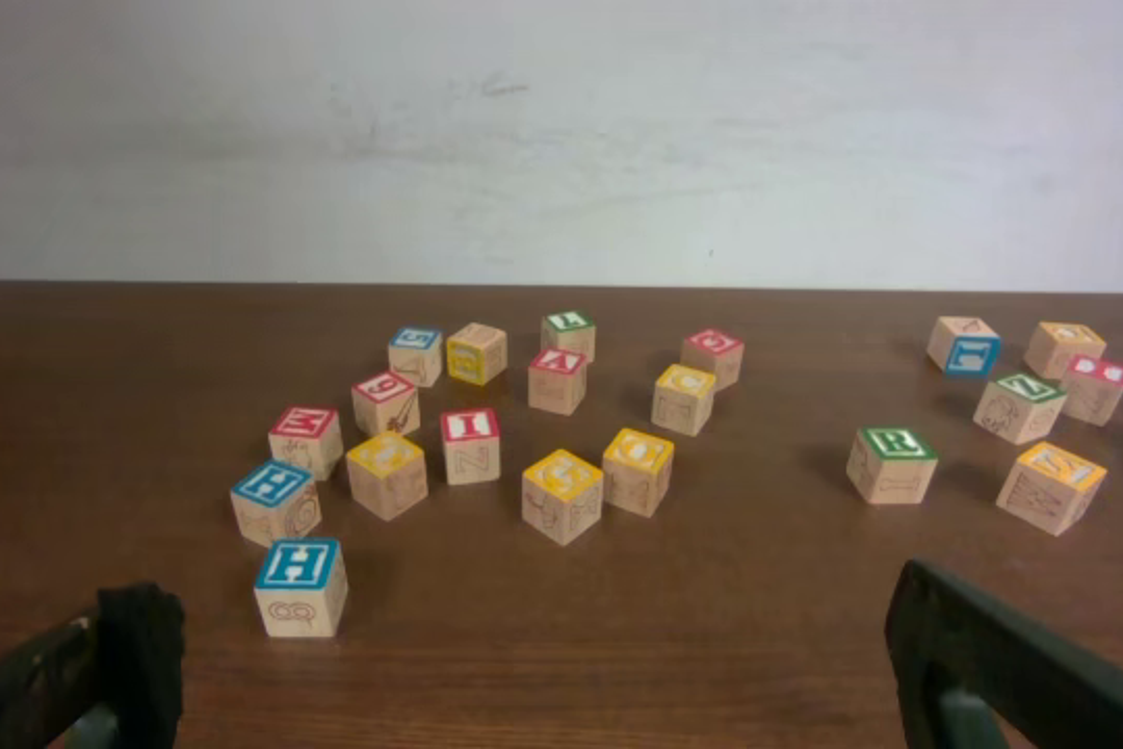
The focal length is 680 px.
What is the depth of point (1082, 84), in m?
0.53
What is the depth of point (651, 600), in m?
0.30
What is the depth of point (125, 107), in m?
0.58
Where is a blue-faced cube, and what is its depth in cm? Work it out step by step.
Location: (275, 498)
Endpoints: (236, 512), (315, 491)
Apparent span = √((315 - 236)² + (512 - 491)²) = 82 px
True span ≈ 3.9 cm
Depth = focal length · true span / apparent span = 680 · 3.9 / 82 = 32.3 cm
